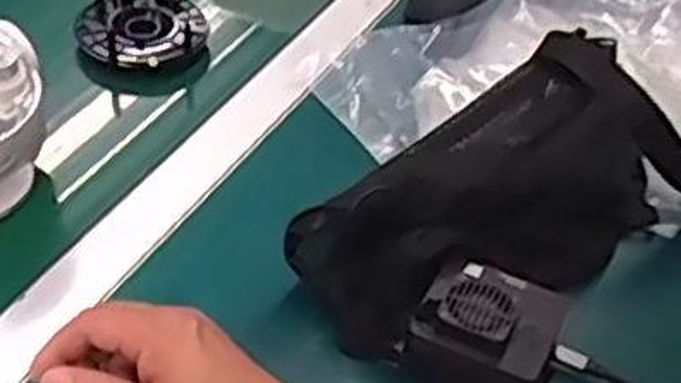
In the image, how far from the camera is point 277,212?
2.265 feet

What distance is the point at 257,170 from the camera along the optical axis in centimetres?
69.9

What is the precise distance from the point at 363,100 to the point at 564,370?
0.242 metres

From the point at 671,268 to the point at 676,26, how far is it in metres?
0.191

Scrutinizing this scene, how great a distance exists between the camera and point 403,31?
31.46 inches

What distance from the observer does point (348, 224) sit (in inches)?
23.90

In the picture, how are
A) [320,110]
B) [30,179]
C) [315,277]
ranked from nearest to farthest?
1. [315,277]
2. [30,179]
3. [320,110]

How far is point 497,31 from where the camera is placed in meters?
0.768

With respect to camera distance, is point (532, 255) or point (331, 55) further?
point (331, 55)

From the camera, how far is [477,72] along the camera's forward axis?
2.425 feet

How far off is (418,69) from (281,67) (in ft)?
0.341

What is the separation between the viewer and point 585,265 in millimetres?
704

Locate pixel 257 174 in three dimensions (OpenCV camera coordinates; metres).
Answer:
(-0.056, -0.011, 0.699)

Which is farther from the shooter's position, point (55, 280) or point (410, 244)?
point (55, 280)

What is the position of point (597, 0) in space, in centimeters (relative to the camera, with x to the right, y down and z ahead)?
(19.9, -14.8, 83.7)

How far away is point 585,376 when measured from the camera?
0.615 meters

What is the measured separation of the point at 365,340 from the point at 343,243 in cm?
5.9

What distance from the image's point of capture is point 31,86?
2.079 feet

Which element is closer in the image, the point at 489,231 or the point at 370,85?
the point at 489,231

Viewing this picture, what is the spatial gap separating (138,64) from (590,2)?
35.4 cm

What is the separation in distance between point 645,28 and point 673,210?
0.570 ft

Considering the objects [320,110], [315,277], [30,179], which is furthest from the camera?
[320,110]

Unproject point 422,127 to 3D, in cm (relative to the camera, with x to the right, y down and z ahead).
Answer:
(5.6, -4.4, 73.3)
